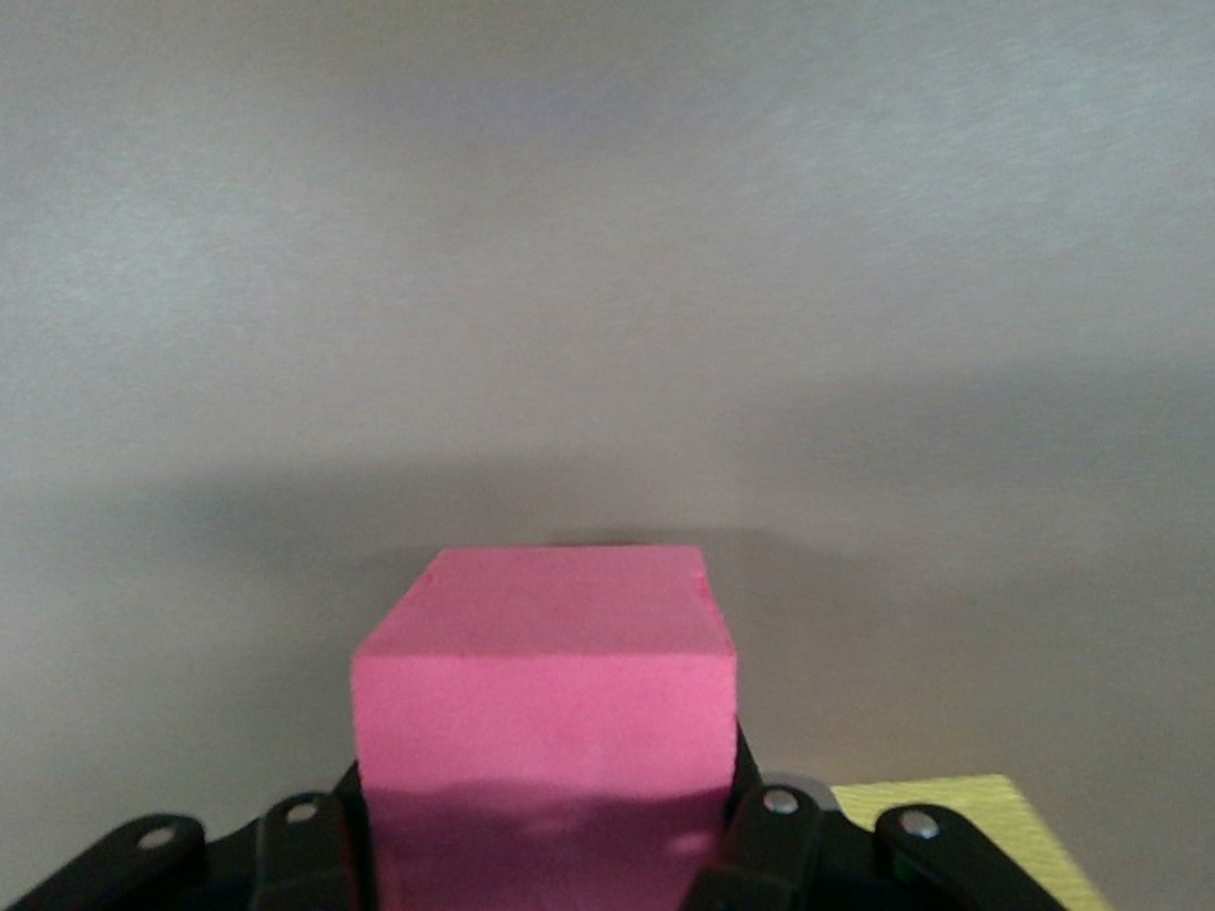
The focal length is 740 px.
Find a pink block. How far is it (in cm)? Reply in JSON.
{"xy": [545, 701], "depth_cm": 10.9}
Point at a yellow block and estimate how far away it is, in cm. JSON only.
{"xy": [990, 801], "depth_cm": 20.5}
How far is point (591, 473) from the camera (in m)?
0.204
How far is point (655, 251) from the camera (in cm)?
19.2
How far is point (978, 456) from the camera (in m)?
0.197
